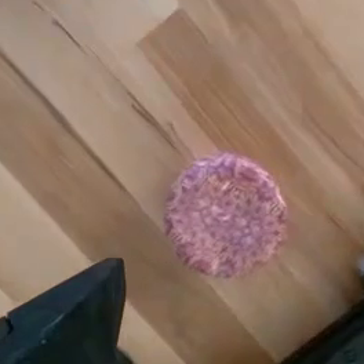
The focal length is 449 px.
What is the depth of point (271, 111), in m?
0.266
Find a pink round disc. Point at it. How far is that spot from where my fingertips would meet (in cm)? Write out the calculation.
Where the fingertips would meet: pixel (268, 274), depth ≈ 10.9 cm
Pink round disc: pixel (227, 216), depth ≈ 22.9 cm
Ahead = object depth - fingertip depth = 22.9 - 10.9 = 12.0 cm
Right of the fingertips ≈ -0.9 cm
Down from the fingertips ≈ -1.0 cm
Straight-line distance = sqrt(ahead^2 + right^2 + down^2) = sqrt(12.0^2 + (-0.9)^2 + (-1.0)^2) = 12.1 cm
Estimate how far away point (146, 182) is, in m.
0.269
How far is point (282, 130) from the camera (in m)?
0.270
